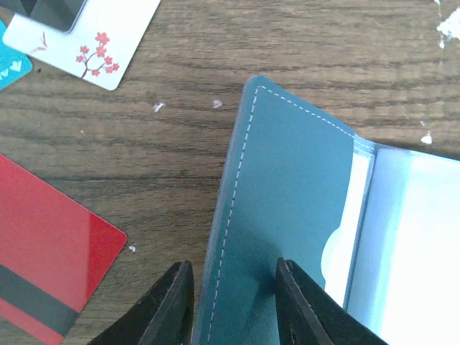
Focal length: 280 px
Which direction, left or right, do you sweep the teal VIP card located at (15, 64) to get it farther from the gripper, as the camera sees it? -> Left
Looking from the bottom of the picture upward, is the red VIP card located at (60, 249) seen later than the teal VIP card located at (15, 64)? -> No
